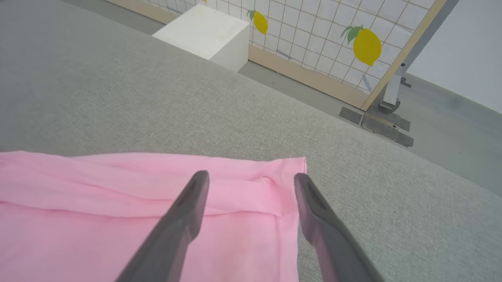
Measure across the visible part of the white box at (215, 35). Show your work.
Physical size ≈ 26.4 cm
Edges: (176, 18), (248, 50)
Apparent size = sqrt((248 - 176)^2 + (50 - 18)^2) = 79 px
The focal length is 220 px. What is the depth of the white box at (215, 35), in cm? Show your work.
Depth = focal length * physical size / apparent size = 220 * 26.4 / 79 = 73.5 cm
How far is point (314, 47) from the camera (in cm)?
67.2
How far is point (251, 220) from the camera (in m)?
0.17
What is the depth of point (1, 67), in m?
0.27
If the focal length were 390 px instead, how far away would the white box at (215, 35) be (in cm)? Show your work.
Depth = focal length * physical size / apparent size = 390 * 26.4 / 79 = 130.3 cm
